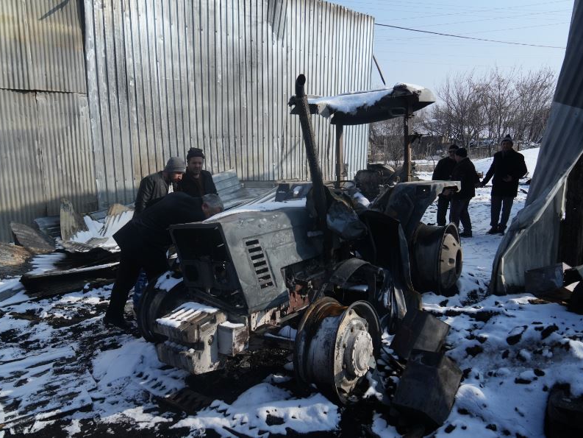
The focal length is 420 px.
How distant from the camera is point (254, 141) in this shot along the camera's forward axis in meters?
10.1

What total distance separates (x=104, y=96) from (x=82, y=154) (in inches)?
45.8

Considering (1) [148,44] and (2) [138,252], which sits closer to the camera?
(2) [138,252]

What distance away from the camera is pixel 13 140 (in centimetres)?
679

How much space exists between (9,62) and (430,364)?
7578mm

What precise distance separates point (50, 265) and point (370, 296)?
462cm

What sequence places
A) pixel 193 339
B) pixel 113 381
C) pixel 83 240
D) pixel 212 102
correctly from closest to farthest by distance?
pixel 193 339, pixel 113 381, pixel 83 240, pixel 212 102

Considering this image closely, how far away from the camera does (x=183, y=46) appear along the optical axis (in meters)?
8.51

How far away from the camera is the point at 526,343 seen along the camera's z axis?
125 inches

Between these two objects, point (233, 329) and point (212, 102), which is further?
point (212, 102)

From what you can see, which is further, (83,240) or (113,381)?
(83,240)

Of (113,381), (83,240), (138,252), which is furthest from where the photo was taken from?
(83,240)

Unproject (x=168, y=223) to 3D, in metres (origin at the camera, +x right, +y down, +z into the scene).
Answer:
(-1.11, 0.04, 3.74)

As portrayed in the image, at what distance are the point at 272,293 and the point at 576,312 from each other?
8.42 feet

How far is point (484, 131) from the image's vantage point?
31.2 metres

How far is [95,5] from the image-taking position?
7.36 m

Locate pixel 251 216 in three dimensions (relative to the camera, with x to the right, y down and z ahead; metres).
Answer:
(-0.29, -0.02, 3.01)

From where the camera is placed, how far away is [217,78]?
9.19 metres

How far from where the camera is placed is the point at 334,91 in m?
11.9

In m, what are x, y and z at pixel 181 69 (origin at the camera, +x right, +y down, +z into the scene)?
(-2.27, -3.07, 8.54)

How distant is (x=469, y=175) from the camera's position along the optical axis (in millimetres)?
7265

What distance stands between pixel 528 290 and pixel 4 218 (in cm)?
761

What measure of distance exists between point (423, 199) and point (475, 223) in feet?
17.5
